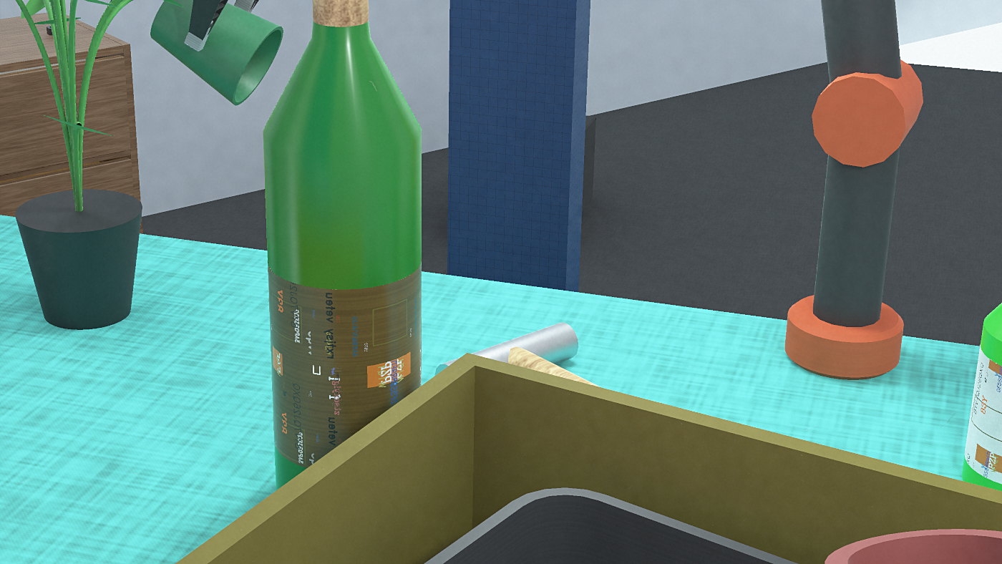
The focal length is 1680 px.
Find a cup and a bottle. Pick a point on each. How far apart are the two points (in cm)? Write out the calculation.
Cup: pixel (221, 47), depth ≈ 130.1 cm
Bottle: pixel (341, 241), depth ≈ 91.4 cm
Gap in the image plane ≈ 20.5 cm
Depth gap = 130.1 - 91.4 = 38.7 cm
Straight-line distance = sqrt(gap in the image plane^2 + depth gap^2) = sqrt(20.5^2 + 38.7^2) = 43.8 cm
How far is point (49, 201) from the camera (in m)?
1.25
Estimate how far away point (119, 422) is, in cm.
110.6
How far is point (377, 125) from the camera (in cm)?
90.3
